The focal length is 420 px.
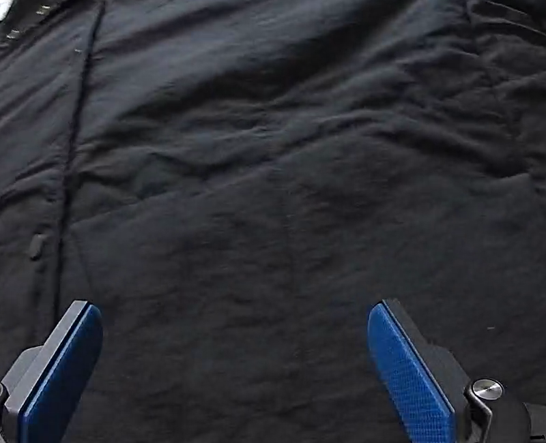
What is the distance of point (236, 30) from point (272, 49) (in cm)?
3.6

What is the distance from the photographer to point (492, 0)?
19.2 cm

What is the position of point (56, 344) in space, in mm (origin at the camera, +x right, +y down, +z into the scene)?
(-50, 30, 87)

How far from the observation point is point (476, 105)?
0.562 feet

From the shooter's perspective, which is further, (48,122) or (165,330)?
(48,122)

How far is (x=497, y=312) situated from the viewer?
0.442 ft

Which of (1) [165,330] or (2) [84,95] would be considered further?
(2) [84,95]

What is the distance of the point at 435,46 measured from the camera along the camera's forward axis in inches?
7.46

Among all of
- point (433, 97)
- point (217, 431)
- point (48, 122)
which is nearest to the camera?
point (217, 431)

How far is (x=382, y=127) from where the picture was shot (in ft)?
0.602

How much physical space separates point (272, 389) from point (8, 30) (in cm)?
46.3

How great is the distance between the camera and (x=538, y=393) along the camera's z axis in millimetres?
117

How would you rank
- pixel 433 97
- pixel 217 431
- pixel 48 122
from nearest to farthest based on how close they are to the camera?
pixel 217 431 → pixel 433 97 → pixel 48 122

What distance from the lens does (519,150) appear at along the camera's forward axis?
15.7 centimetres

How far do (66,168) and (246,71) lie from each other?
12.5cm

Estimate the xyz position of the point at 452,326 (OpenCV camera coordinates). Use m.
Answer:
(0.064, 0.038, 0.138)

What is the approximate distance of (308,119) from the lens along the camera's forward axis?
200 mm

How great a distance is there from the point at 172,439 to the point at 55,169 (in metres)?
0.178

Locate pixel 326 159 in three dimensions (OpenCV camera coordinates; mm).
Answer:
(24, -27, 186)

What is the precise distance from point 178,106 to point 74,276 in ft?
0.362

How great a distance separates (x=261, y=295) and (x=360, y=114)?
3.73 inches

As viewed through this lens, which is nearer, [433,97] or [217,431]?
[217,431]

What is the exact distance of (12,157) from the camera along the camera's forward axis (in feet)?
0.846
